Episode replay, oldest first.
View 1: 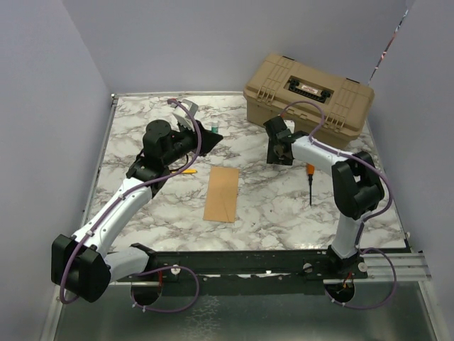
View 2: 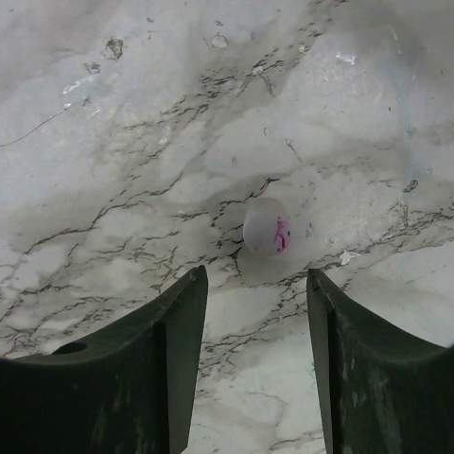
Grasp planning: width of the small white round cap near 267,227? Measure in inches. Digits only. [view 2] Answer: 0.8
